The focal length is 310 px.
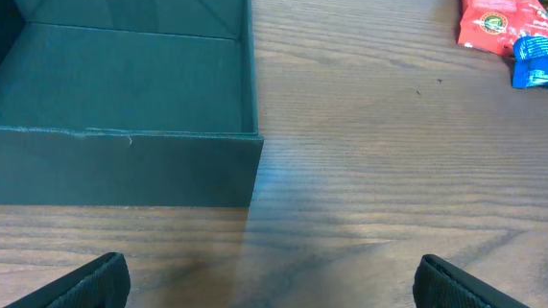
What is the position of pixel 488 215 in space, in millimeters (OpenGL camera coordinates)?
(166, -48, -241)

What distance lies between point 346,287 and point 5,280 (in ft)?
0.641

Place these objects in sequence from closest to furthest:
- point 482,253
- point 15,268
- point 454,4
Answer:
point 15,268 → point 482,253 → point 454,4

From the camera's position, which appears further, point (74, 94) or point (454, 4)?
point (454, 4)

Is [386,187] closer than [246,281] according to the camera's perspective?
No

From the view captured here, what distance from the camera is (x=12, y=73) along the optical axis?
243 mm

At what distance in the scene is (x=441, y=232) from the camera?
227 millimetres

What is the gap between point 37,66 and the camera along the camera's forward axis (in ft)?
0.823

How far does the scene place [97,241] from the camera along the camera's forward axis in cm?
18.4

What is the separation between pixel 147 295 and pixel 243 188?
0.081 m

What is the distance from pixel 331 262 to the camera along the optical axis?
201 millimetres

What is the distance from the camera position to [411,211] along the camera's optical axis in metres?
0.232

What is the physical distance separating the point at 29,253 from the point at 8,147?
0.231 ft

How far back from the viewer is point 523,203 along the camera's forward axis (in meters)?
0.253

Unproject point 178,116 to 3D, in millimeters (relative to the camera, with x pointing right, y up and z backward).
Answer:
(-76, 30, -245)

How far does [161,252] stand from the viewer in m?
0.187

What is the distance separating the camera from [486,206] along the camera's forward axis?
0.246 m

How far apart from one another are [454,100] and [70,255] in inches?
13.58

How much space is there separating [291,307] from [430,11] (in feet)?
1.324

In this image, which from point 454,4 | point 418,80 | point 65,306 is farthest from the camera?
point 454,4

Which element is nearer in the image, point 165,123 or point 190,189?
point 190,189

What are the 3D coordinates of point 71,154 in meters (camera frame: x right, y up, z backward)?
(-0.099, 0.000, -0.149)

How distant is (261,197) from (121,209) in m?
0.092
